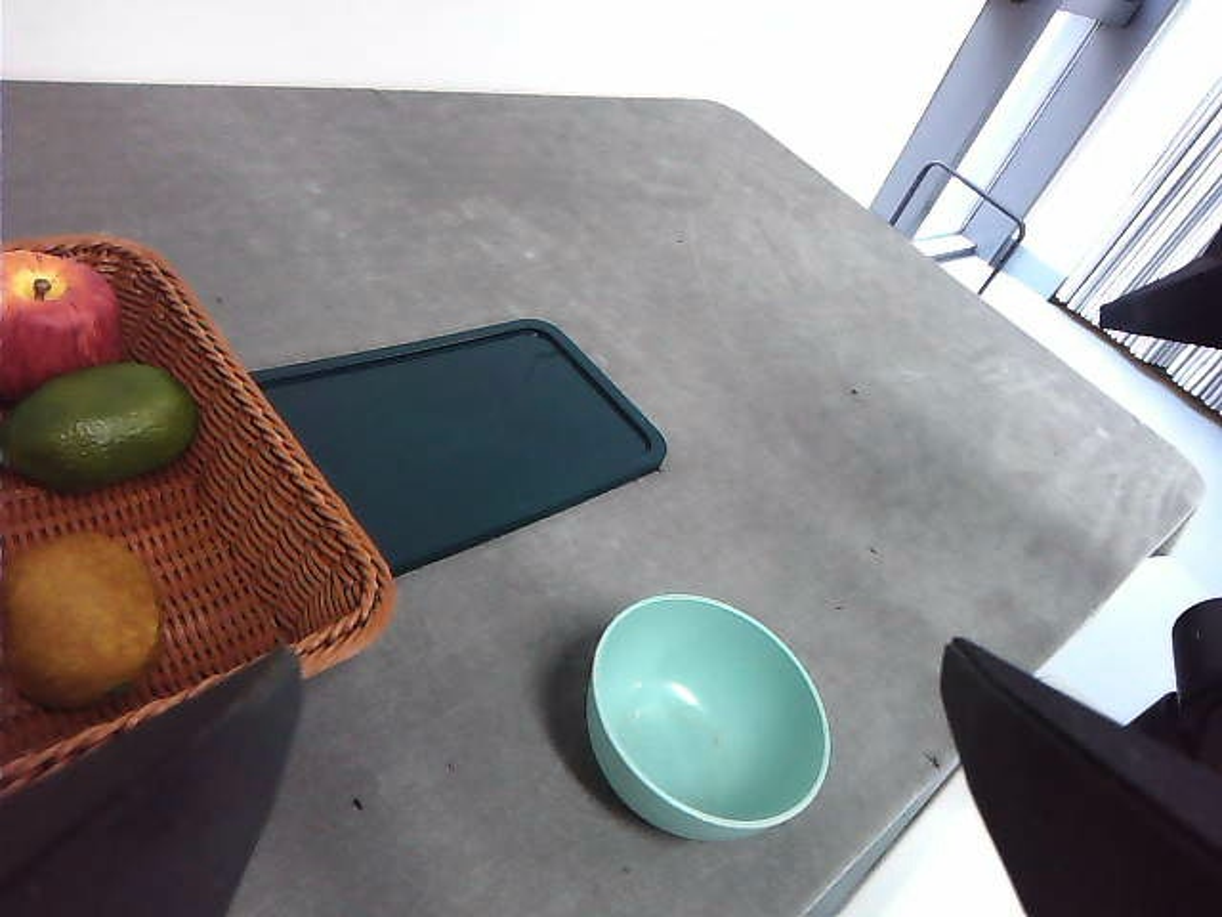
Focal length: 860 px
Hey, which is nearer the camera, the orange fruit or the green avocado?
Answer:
The orange fruit
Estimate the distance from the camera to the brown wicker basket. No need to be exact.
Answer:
Approximately 419 mm
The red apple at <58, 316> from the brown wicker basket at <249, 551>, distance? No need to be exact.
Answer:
Approximately 139 mm
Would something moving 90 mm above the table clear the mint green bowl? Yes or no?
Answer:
Yes
